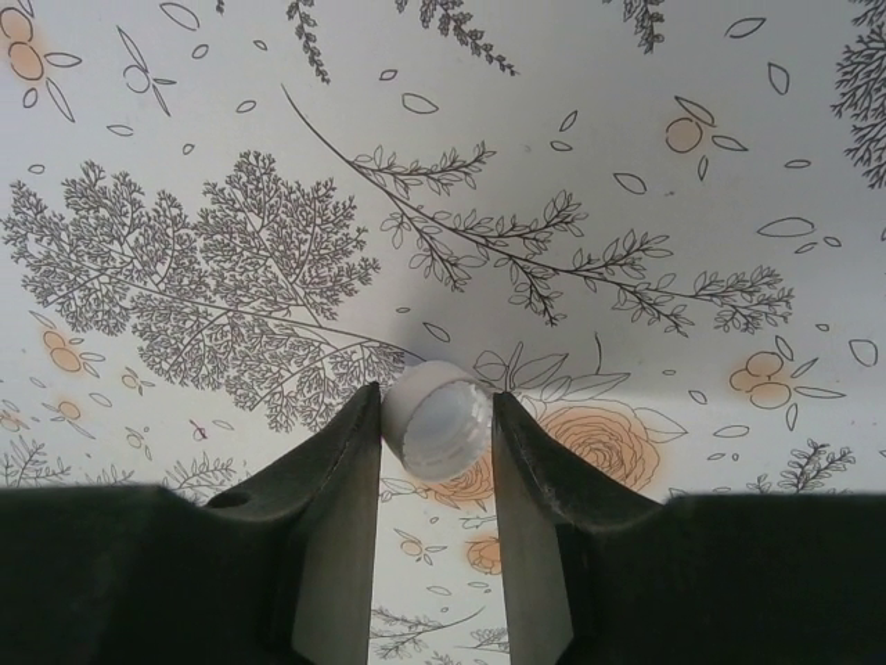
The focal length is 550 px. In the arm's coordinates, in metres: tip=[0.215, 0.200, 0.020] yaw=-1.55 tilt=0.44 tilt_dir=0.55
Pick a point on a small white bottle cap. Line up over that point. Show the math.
Small white bottle cap: at (436, 416)
Going straight down, the gripper lands at: (439, 400)
Offset right in the image ~ 0.001 m
Offset up in the image ~ 0.001 m
Image right, in the arm's axes = (cos(yaw), sin(yaw)) = (cos(-1.55), sin(-1.55)) = (0.021, -1.000)
Image up, in the arm's axes = (-sin(yaw), cos(yaw)) = (1.000, 0.021)
Move = offset right * image right + offset up * image up = 0.001 * (0.021, -1.000) + 0.001 * (1.000, 0.021) = (0.001, -0.001) m
Goal = tip + move = (0.215, 0.200) + (0.001, -0.001) = (0.216, 0.199) m
Length of the move = sqrt(0.001**2 + (-0.001)**2) = 0.001 m
Lined up to begin with (within 0.02 m)? 0.001 < 0.02, so yes
